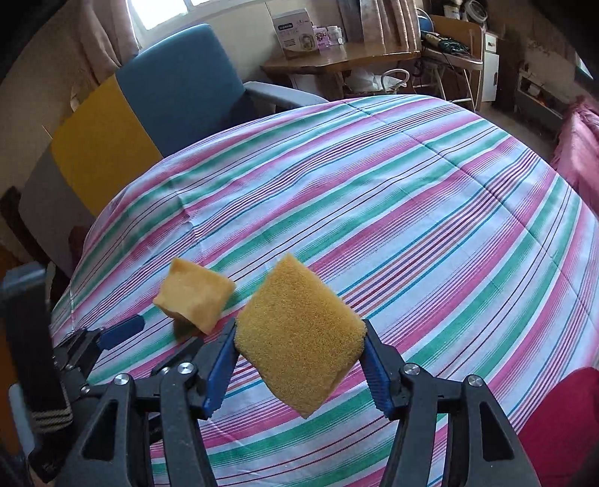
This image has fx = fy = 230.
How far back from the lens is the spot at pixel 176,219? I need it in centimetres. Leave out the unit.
29.8
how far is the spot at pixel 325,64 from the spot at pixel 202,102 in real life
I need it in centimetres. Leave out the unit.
42.7
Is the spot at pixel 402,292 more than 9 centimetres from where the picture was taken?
Yes
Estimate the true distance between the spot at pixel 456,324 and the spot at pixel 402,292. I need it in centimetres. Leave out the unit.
5.6
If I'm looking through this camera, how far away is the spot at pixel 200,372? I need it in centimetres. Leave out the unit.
7.4
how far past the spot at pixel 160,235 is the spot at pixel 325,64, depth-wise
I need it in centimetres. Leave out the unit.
22.3
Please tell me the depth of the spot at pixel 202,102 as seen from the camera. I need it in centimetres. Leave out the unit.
60.5
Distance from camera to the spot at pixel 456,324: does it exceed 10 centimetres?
Yes
